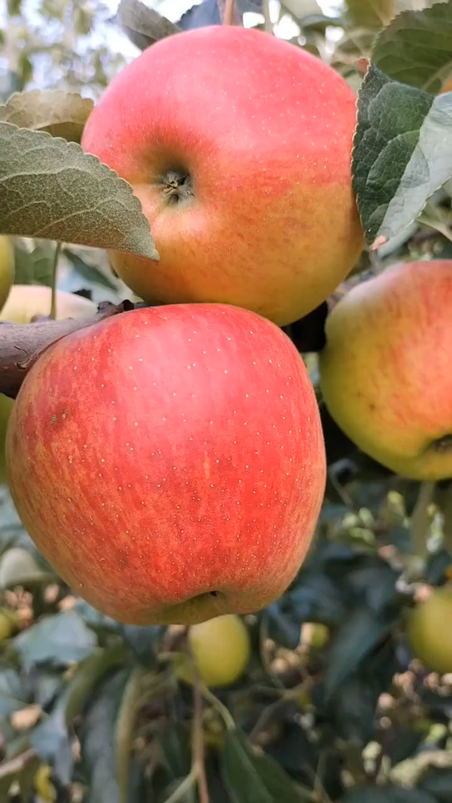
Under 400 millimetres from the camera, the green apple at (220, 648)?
No.

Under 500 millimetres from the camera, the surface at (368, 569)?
No.

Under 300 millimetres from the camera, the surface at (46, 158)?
No.

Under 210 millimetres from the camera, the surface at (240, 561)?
No.

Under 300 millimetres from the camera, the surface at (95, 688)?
No.

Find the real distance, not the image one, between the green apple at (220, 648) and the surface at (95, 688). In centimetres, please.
The estimated distance from the surface at (95, 688) to the green apple at (220, 648) is 12.5 centimetres.

